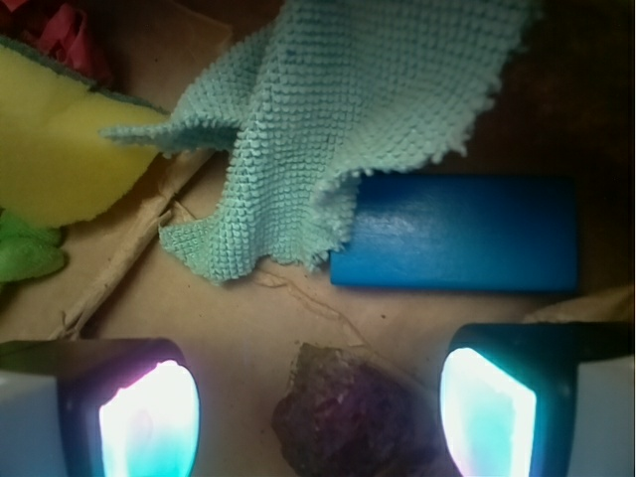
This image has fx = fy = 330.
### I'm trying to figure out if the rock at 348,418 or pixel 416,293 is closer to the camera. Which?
the rock at 348,418

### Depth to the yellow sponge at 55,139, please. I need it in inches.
2.8 inches

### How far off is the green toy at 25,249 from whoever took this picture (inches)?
3.6 inches

